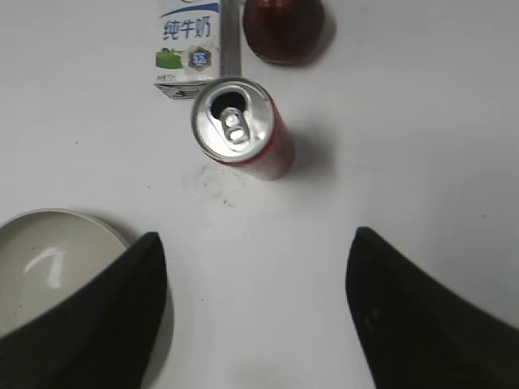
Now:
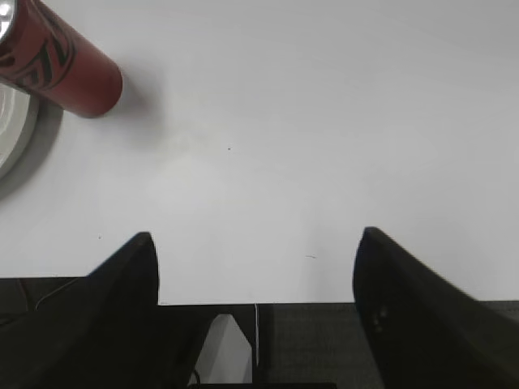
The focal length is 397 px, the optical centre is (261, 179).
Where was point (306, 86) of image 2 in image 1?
hidden
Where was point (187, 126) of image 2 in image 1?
[284, 367]
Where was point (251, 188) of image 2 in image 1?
out of view
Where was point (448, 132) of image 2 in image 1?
out of view
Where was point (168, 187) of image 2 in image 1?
out of view
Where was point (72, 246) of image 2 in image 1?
out of view
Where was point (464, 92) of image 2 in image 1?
out of view
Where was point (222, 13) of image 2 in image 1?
[321, 260]
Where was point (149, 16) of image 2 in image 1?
[253, 256]
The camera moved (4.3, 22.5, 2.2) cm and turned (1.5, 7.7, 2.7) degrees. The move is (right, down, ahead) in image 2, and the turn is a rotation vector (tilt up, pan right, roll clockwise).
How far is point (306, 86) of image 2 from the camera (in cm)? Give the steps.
Match in image 1: hidden, so can't triangulate
Estimated depth ≈ 33.4 cm
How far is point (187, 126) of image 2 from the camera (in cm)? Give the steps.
Match in image 1: (284, 367)
Lens distortion: small
Without the rotation = (284, 367) rotated by (-1.5, -7.7, -2.7) degrees = (240, 380)
Shift in y = 380 − 126 = 254 px
Pixels from centre = 380 − 179 = 201 px
Depth = (focal length × move down − pixels from centre × move ahead) / shift = (397 × 22.5 − 201 × 2.2) / 254 = (8932.5 − 442.2) / 254 = 8490.3 / 254 = 33.4 cm
